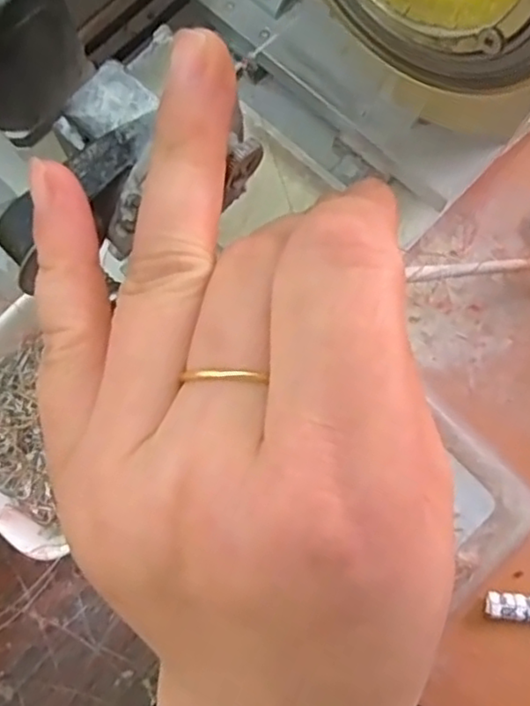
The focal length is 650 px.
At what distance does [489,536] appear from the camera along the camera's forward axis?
25.2cm

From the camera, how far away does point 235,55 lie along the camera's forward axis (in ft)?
0.890

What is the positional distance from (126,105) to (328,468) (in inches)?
4.23

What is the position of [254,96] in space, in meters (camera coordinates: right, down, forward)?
(-0.005, -0.112, 0.277)

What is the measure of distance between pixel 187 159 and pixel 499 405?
0.192 meters

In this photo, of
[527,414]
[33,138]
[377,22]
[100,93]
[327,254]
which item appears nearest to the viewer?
[327,254]

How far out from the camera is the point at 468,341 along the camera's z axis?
10.75 inches

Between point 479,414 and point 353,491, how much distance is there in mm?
181

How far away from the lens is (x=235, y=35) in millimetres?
264

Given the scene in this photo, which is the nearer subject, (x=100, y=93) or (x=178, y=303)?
(x=178, y=303)

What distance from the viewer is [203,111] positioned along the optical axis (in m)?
0.120

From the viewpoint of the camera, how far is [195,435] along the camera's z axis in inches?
4.27

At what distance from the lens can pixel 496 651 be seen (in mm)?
245

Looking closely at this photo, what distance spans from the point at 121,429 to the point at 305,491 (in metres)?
0.038

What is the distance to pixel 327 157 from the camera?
10.67 inches

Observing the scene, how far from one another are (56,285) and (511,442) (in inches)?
8.01

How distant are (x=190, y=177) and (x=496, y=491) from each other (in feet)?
0.626

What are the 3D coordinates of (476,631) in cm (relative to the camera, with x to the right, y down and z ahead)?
(7.7, 10.2, 24.7)

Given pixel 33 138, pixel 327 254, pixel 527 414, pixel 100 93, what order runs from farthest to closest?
pixel 527 414
pixel 33 138
pixel 100 93
pixel 327 254

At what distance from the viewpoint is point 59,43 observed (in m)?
0.209

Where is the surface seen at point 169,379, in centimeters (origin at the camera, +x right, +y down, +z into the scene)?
(-1.8, 0.5, 11.8)

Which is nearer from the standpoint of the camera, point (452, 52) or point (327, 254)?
point (327, 254)

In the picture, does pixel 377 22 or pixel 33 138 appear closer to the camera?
pixel 377 22
